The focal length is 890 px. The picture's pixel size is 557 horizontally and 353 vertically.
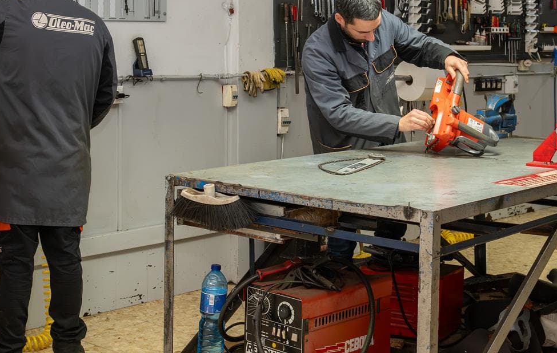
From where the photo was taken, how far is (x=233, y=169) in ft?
9.40

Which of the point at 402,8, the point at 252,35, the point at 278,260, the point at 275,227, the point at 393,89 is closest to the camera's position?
the point at 275,227

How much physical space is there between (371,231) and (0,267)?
1.38 m

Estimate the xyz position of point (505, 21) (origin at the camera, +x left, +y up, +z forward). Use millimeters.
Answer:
(-1628, 1115, 6334)

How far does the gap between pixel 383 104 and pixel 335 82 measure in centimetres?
36

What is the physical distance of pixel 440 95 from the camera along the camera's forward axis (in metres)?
3.06

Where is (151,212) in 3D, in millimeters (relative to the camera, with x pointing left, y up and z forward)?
(622, -178, 4397)

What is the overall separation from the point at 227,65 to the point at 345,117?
4.83ft

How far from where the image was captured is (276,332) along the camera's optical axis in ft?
8.19

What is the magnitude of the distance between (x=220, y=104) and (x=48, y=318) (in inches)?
55.7

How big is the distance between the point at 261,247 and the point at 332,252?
64.7 inches

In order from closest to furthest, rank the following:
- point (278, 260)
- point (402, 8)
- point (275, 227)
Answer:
point (275, 227), point (278, 260), point (402, 8)

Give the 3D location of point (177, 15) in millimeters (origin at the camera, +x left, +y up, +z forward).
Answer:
(501, 801, 4379)

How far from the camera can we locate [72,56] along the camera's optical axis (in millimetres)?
3218

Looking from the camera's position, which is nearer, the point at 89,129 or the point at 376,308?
the point at 376,308

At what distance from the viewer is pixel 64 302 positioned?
11.1 ft

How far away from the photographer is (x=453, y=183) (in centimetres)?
255

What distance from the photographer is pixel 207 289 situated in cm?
274

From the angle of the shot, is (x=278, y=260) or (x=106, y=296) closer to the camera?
(x=278, y=260)

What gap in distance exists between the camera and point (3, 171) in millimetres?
3189

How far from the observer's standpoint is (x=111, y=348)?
3765mm

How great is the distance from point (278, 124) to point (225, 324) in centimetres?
182
